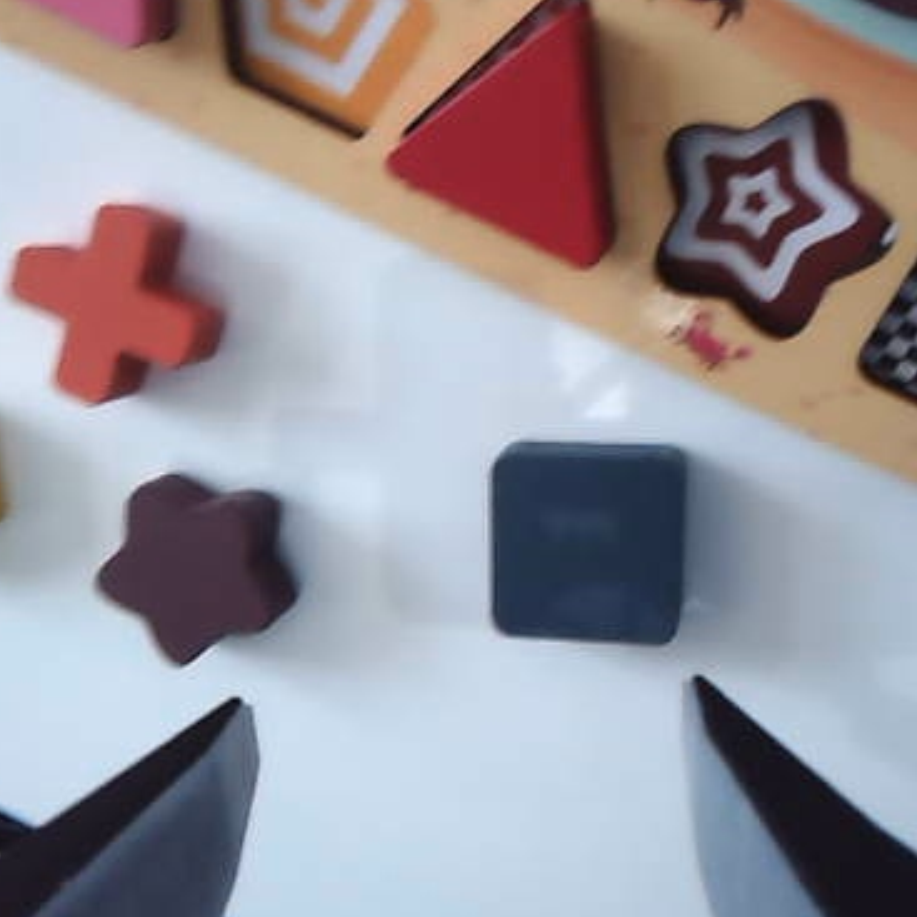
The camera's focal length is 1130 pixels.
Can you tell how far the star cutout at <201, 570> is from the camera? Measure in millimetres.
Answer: 196 mm or so.
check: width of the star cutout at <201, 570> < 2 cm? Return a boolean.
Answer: false
